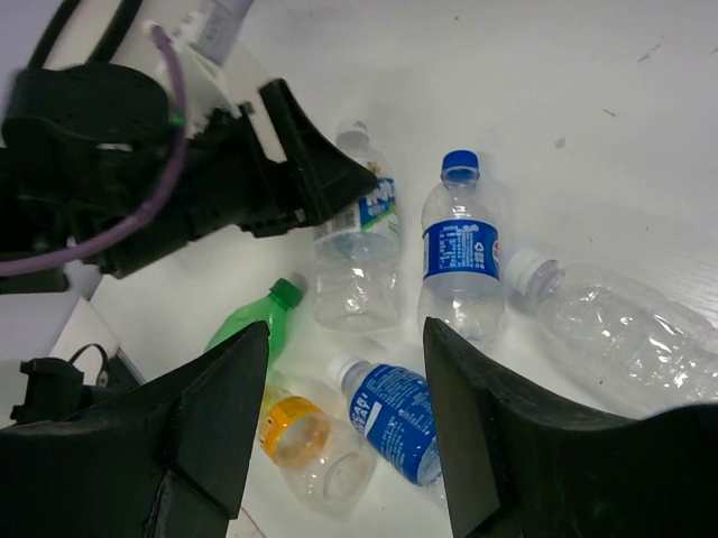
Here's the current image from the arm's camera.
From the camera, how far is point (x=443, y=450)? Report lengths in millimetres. 117 mm
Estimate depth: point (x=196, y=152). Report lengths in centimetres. 28.0 cm
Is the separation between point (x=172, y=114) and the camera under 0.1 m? nope
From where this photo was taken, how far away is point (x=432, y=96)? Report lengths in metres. 0.453 m
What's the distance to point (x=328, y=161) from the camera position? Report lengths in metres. 0.326 m
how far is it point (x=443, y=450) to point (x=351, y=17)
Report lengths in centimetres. 59.7 cm
